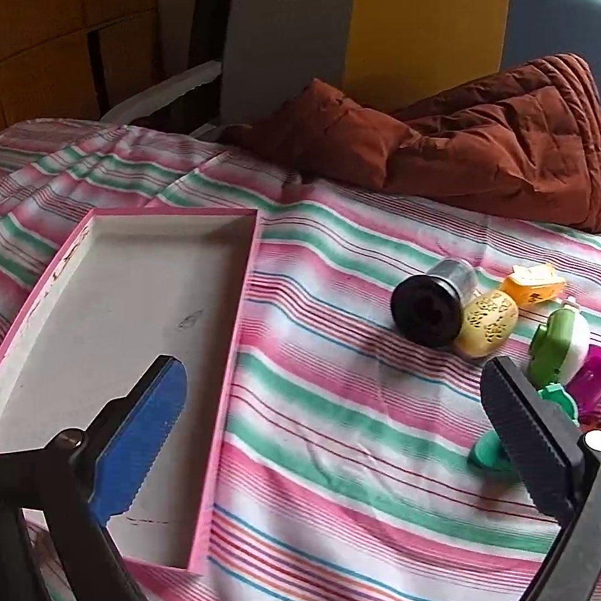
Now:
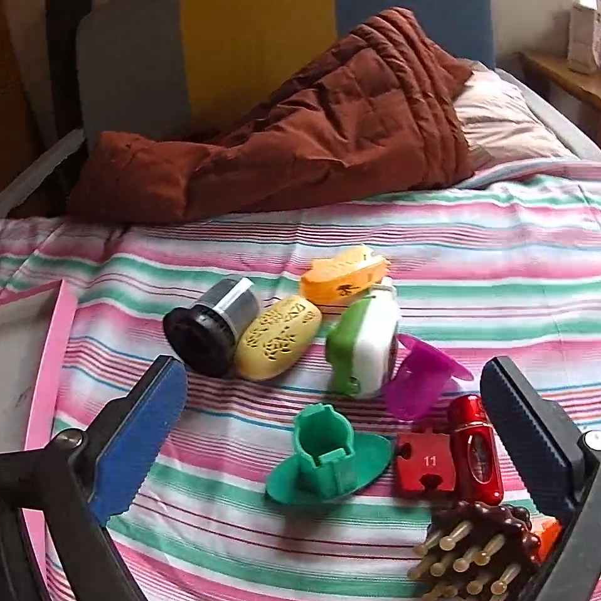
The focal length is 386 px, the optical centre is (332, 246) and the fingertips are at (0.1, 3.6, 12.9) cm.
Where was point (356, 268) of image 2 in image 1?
[546, 282]
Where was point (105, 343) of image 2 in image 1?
[305, 287]
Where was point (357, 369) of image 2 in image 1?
[564, 365]
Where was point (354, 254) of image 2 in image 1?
[545, 270]
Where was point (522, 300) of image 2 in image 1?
out of view
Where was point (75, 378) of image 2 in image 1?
[272, 315]
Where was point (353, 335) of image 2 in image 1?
[568, 337]
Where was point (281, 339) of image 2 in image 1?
[497, 325]
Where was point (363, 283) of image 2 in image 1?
[546, 296]
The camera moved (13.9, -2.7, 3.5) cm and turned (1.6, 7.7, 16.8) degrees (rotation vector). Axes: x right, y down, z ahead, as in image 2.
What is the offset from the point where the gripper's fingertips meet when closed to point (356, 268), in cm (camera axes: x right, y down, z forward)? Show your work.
In image 1: (546, 282)
Lens distortion: too large to triangulate
Depth ≈ 30.6 cm
Right of the camera = (x - centre x) * depth / focal length = (356 - 332) * 30.6 / 386 = 1.9 cm
Down from the camera = (y - centre y) * depth / focal length = (268 - 246) * 30.6 / 386 = 1.7 cm
From the fingertips = (right, down, depth) - fingertips = (1.9, 1.7, 30.6) - (0.1, 3.6, 12.9) = (1.8, -1.9, 17.7) cm
Between the fingers? no
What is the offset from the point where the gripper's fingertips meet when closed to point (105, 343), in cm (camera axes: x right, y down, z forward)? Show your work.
In image 1: (305, 287)
Lens distortion: too large to triangulate
Depth ≈ 27.6 cm
Right of the camera ≈ -19.1 cm
Down from the camera ≈ 8.1 cm
From the fingertips = (right, down, depth) - fingertips = (-19.1, 8.1, 27.6) - (0.1, 3.6, 12.9) = (-19.2, 4.5, 14.7) cm
Between the fingers? no
